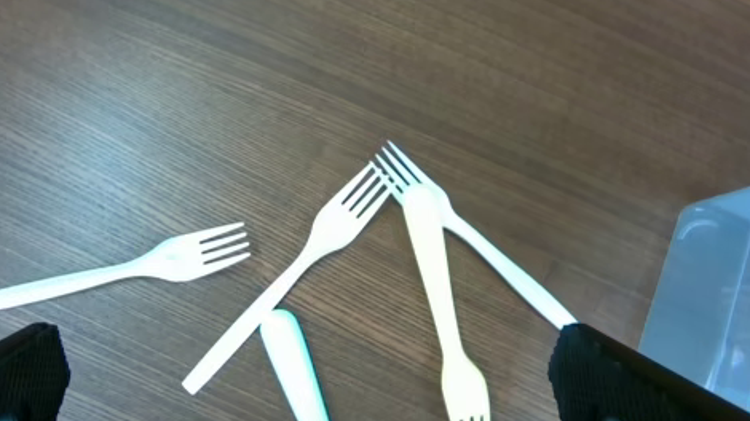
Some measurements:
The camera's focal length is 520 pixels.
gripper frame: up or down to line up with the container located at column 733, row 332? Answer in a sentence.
In the tool frame, the vertical direction toward the container located at column 733, row 332 is down.
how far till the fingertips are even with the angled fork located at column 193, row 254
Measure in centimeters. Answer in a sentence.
The angled fork located at column 193, row 254 lies ahead of the gripper tips, along the gripper axis, by 18.4 cm.
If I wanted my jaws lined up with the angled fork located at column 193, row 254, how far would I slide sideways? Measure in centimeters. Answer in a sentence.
The lateral shift required before the jaws line up with the angled fork located at column 193, row 254 is 7.1 cm to the left.
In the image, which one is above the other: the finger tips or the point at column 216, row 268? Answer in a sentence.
The point at column 216, row 268 appears above the finger tips in the image.
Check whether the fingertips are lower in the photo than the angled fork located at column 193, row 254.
Yes.
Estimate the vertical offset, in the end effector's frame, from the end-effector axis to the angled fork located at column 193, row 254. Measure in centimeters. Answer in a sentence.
The gripper's vertical error to the angled fork located at column 193, row 254, expressed in its own frame, is 11.2 cm down.
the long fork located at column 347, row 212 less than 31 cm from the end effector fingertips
yes
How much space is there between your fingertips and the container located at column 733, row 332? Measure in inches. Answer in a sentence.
From the fingertips, the distance to the container located at column 733, row 332 comes to 10.9 in.
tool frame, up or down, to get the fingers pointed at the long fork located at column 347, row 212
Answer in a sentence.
To aim directly at the long fork located at column 347, row 212, the end effector must shift, in its own frame, down.
